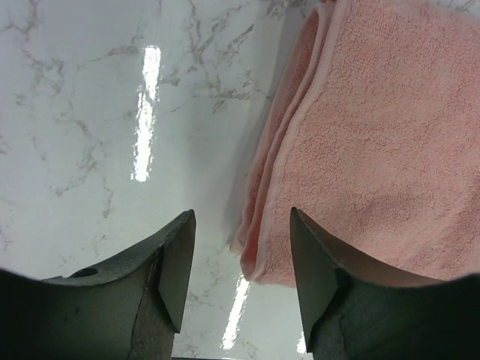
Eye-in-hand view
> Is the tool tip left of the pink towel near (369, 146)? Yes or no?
yes
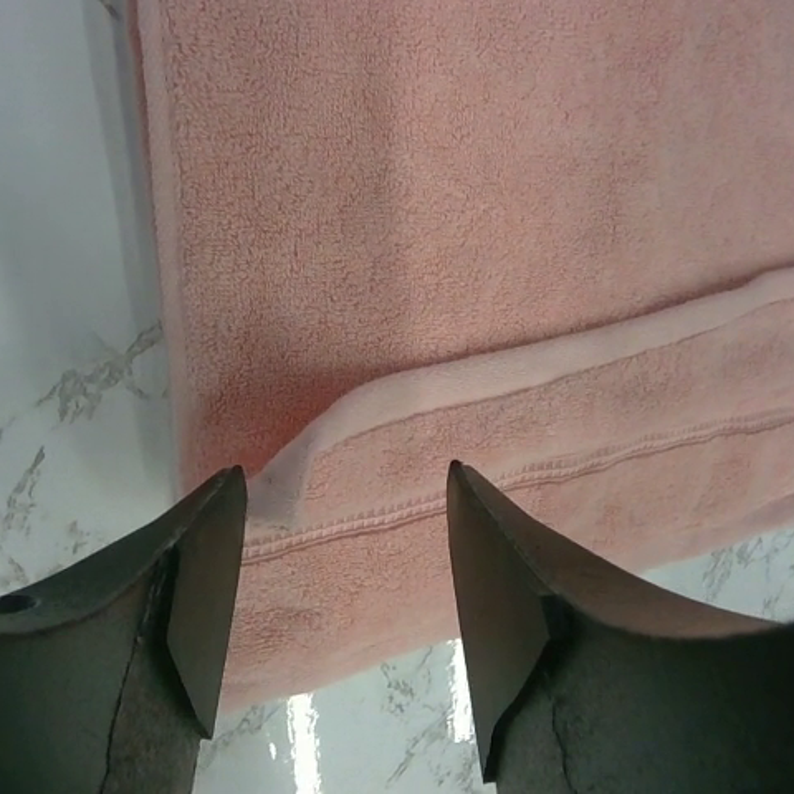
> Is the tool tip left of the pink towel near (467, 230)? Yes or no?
yes
